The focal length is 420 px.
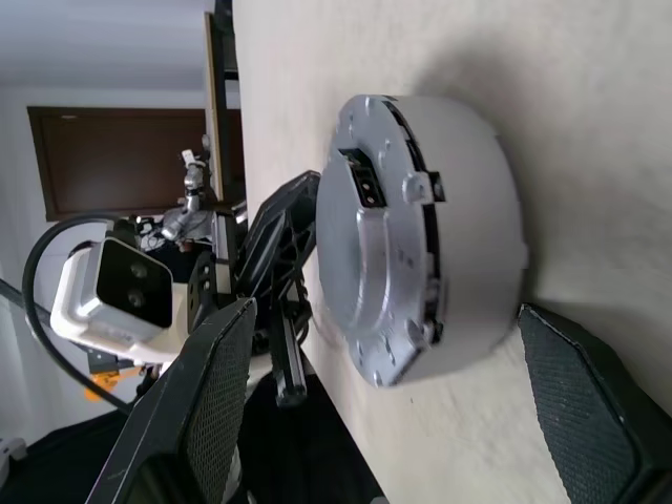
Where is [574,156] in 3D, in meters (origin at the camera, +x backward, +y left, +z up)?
(-0.090, -0.054, 0.021)

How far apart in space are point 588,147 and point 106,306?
0.596ft

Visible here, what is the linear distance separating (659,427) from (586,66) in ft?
0.229

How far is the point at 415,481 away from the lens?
0.605 ft

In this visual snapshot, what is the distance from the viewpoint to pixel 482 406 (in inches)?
5.12

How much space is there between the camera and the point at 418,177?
0.288 feet

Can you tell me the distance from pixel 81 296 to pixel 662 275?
200 millimetres

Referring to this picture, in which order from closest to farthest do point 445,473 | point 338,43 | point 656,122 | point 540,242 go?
point 656,122 < point 540,242 < point 445,473 < point 338,43

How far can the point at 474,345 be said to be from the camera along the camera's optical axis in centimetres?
9.7

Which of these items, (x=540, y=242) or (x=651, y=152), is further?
(x=540, y=242)

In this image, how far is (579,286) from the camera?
0.092 m

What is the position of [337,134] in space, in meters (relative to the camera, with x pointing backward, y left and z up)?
(-0.125, -0.002, 0.035)

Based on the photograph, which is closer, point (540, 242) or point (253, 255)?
point (540, 242)

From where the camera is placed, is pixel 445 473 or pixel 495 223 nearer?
pixel 495 223

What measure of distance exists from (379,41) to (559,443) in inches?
6.05

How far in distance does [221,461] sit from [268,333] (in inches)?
4.86

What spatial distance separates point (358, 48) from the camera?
18.9 centimetres

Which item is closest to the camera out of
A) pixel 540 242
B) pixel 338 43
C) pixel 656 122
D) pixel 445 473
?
pixel 656 122

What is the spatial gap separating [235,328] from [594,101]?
0.088 meters

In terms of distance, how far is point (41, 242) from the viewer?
23.3cm

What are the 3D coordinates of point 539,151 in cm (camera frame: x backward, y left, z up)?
(-9.8, -5.0, 2.4)

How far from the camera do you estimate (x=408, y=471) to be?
19.0cm

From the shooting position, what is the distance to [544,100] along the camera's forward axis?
0.095 m
